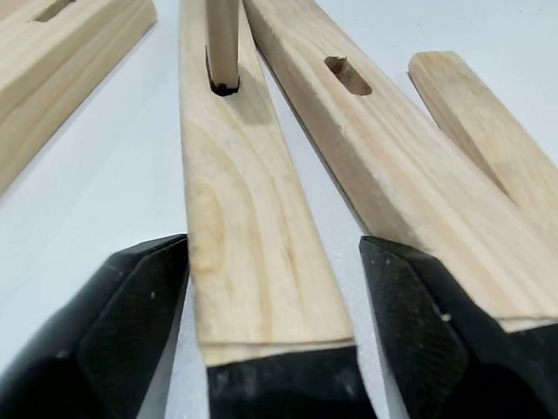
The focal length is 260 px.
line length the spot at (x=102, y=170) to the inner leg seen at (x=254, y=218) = 8.5 cm
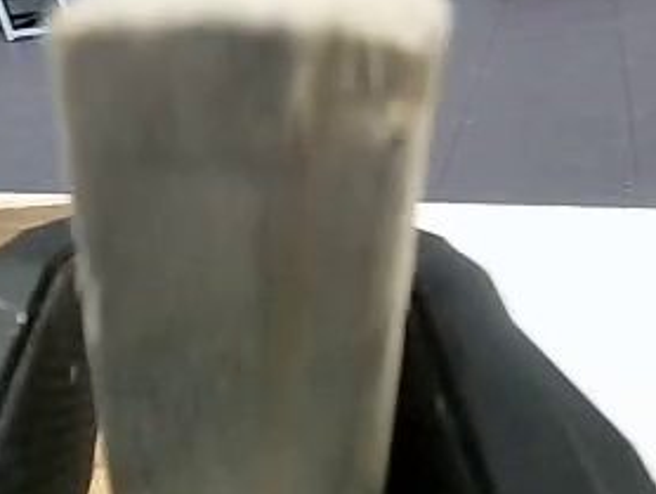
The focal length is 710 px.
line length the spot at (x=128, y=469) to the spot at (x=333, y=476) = 1.9 cm
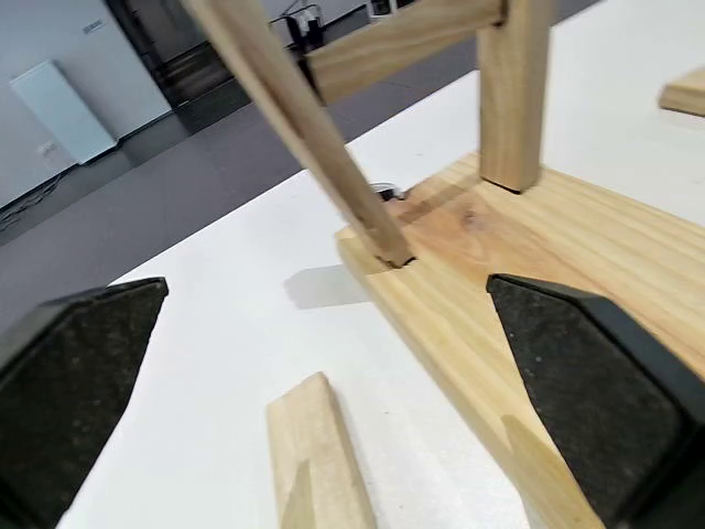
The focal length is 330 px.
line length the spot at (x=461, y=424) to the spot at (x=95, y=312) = 15.1 cm
